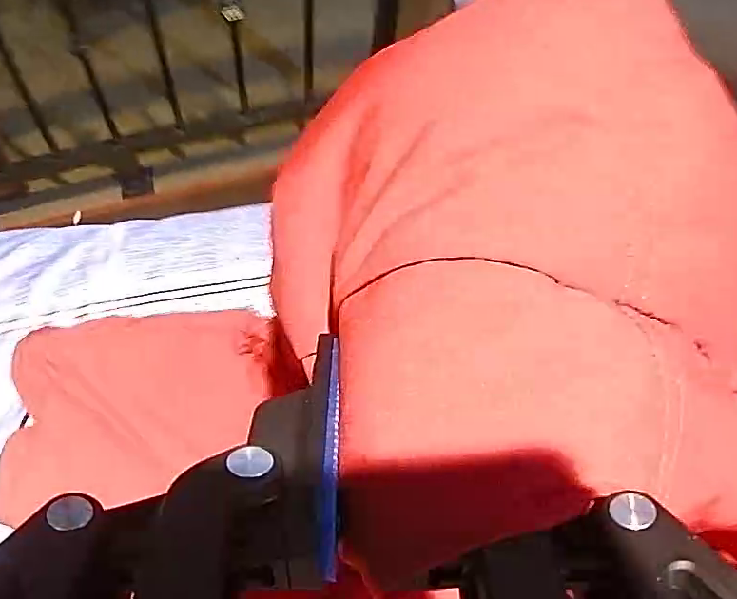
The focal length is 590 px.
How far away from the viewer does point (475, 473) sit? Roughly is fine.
0.08 meters.
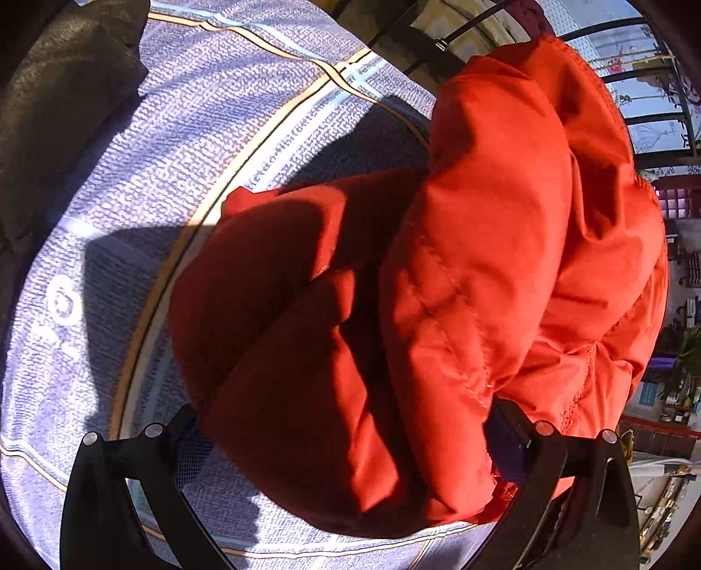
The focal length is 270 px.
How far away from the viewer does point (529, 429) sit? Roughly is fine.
0.07 meters.
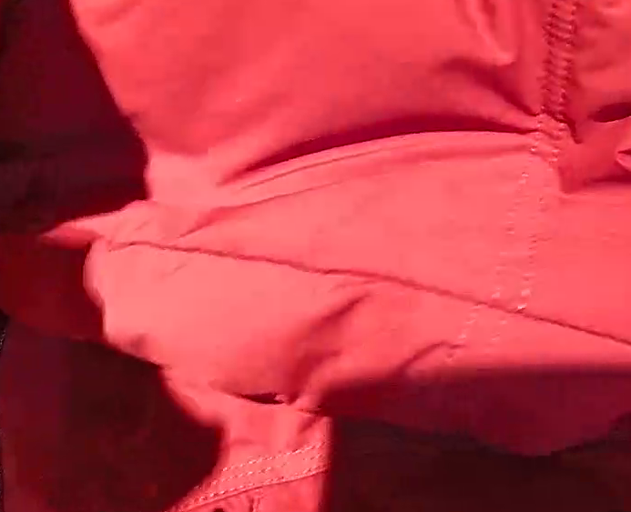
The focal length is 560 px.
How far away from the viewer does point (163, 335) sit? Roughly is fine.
0.15 meters.
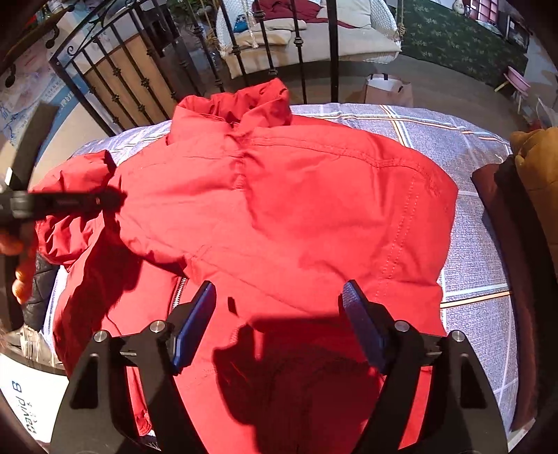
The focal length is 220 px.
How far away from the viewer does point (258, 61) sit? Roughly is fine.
0.96 meters.
